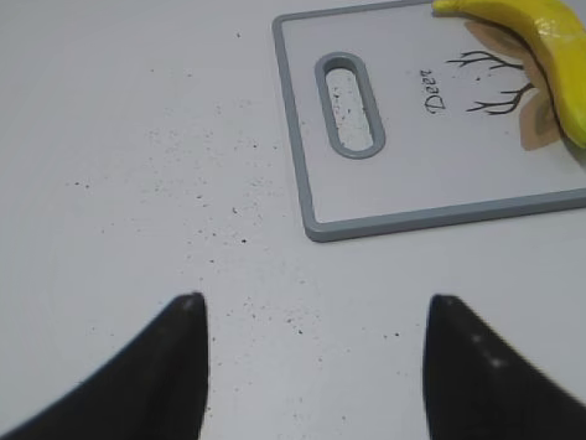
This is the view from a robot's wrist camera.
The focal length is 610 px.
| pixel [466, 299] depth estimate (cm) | 36.3 |
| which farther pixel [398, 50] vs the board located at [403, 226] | pixel [398, 50] |
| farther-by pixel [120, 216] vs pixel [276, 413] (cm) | 7.7 |
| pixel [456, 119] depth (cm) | 43.5 |
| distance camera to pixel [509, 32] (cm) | 47.8 |
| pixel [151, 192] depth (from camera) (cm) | 42.1 |
